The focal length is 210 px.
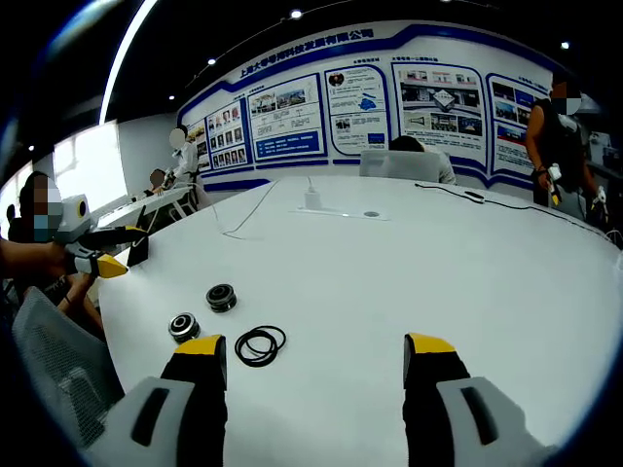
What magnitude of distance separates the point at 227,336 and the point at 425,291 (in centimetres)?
26.0

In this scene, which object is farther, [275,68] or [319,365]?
[275,68]

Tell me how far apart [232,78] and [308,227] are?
327.8 cm

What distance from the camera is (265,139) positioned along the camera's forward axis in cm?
252.1

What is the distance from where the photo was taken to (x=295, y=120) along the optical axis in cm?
219.4

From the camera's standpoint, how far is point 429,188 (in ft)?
2.527

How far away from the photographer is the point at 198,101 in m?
2.725

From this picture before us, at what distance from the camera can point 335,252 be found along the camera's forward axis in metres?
0.369

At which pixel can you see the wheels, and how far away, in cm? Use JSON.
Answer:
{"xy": [183, 327], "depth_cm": 19.4}

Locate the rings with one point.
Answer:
(259, 344)

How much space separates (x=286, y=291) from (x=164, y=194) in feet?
7.405

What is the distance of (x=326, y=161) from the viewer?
2.294 metres

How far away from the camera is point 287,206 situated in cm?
65.9

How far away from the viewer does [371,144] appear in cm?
195.4

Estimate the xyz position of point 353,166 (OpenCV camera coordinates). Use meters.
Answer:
(0.431, -0.833, 2.174)

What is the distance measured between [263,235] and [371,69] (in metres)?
2.168

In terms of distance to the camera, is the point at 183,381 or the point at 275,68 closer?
the point at 183,381

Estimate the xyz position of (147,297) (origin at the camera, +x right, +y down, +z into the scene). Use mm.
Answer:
(-307, 102, 273)

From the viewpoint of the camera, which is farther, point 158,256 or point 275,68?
point 275,68
